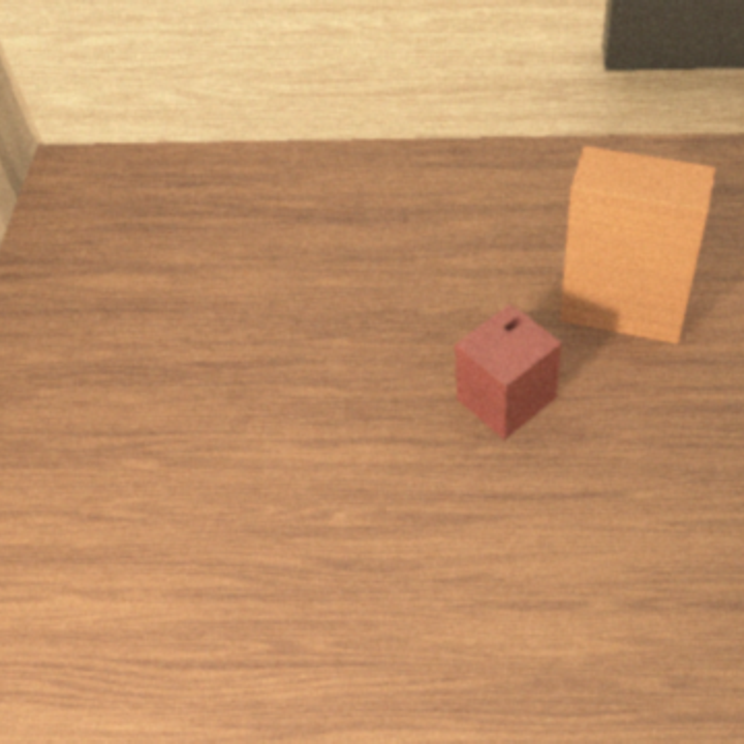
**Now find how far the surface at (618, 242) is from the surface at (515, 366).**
136 mm

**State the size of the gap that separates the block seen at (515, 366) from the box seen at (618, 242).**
64 mm

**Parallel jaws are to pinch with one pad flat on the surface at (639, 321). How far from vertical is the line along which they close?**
90°

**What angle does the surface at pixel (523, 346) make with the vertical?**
90°

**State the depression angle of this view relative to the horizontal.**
52°

